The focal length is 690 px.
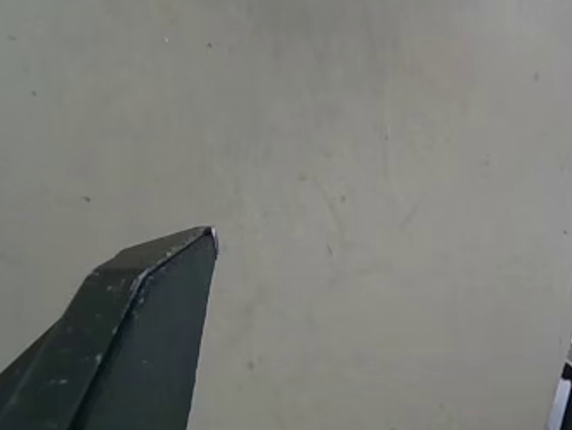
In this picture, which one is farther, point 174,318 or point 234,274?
point 234,274

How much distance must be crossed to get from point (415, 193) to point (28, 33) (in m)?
0.140

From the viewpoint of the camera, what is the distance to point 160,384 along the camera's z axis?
8.2 centimetres

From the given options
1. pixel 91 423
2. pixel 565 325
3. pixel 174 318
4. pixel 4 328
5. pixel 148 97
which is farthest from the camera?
pixel 565 325

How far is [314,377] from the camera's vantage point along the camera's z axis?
210 millimetres

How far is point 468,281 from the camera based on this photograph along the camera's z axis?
0.830ft

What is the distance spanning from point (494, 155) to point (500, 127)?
1.6 cm

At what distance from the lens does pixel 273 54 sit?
0.245m

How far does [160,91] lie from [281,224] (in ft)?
0.186

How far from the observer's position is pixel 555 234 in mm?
286

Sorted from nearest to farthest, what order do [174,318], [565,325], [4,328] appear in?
[174,318]
[4,328]
[565,325]

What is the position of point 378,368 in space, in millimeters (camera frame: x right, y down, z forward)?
(31, 51, 222)

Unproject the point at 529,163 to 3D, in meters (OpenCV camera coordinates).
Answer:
(0.109, -0.023, 0.293)

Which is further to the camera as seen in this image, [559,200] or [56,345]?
[559,200]

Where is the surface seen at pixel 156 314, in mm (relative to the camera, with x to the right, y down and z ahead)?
(-15, 12, 83)

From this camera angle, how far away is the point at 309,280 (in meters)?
0.221

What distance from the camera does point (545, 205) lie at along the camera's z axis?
288mm

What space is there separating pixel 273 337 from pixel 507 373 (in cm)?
9.7

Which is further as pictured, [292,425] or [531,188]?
[531,188]

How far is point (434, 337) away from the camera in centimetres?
23.6

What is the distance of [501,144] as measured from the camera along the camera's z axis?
0.948ft

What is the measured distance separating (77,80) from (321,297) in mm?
99
